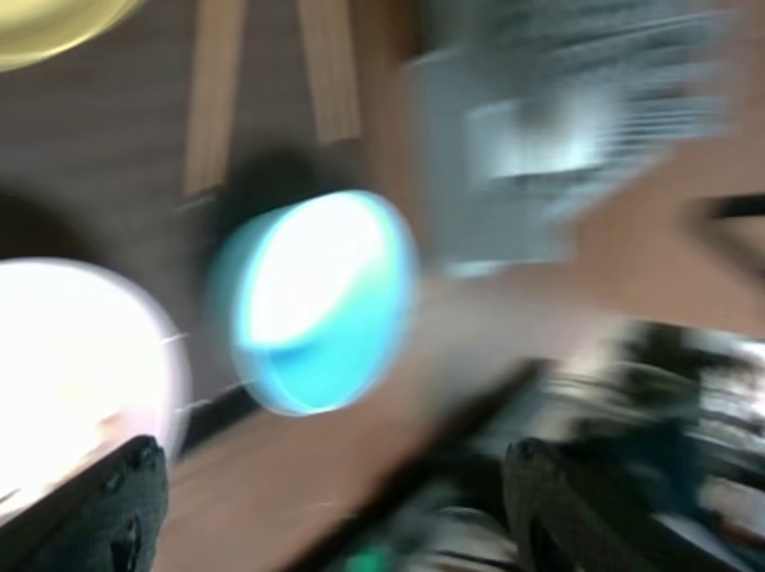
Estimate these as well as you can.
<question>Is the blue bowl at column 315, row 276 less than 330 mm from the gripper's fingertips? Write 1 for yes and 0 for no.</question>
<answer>1</answer>
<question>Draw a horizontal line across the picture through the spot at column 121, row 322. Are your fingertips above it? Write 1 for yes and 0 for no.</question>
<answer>0</answer>
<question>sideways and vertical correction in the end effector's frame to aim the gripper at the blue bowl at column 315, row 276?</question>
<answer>11 mm left, 67 mm down</answer>
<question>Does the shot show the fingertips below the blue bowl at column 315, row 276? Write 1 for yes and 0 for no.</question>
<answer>1</answer>
